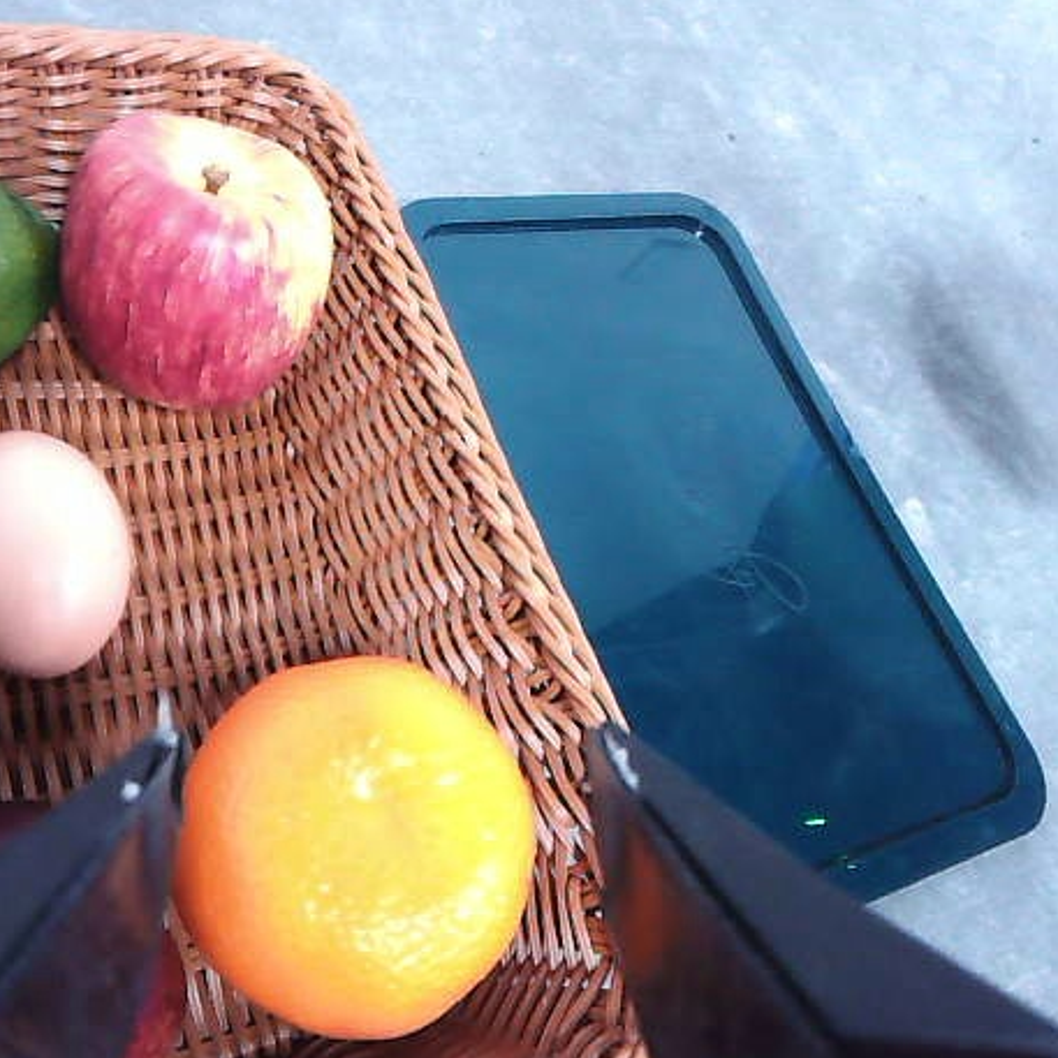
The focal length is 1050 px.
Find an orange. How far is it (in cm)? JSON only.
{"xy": [357, 853], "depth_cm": 20.6}
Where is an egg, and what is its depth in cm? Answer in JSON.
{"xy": [28, 531], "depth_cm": 23.5}
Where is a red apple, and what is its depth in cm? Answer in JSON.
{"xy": [197, 239], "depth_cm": 25.4}
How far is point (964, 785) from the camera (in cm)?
35.0
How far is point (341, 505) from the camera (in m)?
0.300
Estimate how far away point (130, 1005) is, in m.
0.104
